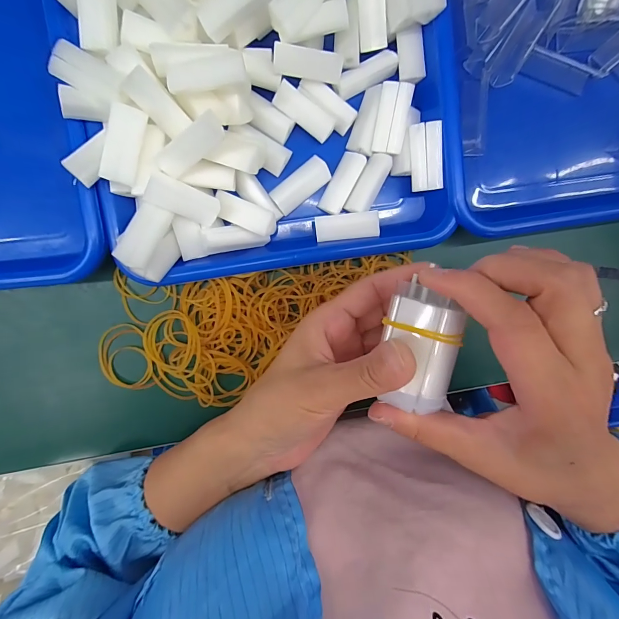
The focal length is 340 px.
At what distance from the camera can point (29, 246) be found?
0.248 metres

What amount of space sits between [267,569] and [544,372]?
0.498 ft

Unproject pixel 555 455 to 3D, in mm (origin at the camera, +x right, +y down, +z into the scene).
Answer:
(108, 64, 156)

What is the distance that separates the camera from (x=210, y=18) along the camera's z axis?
7.56 inches

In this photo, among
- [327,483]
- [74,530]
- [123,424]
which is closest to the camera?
[327,483]

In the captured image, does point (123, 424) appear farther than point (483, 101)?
Yes

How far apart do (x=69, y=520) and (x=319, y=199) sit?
281 millimetres

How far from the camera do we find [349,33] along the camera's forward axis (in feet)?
0.724

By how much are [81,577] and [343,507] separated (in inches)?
6.24

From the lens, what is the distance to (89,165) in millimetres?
203

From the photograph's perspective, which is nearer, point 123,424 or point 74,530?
point 74,530

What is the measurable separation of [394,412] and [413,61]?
0.233 m

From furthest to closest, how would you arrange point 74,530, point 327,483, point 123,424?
point 123,424 → point 74,530 → point 327,483

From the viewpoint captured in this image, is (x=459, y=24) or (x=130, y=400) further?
(x=130, y=400)

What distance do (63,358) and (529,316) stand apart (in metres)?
0.475

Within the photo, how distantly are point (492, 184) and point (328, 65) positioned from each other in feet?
0.483

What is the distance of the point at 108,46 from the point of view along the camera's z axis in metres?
0.194

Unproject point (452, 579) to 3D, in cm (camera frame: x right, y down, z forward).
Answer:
(6.9, 13.1, 17.5)

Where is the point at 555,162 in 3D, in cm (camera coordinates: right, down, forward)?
(18.6, -11.1, 25.6)

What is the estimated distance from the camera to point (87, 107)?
204 millimetres

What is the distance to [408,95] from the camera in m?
0.229

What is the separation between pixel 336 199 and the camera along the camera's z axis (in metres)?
0.253

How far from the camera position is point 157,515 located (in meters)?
0.232
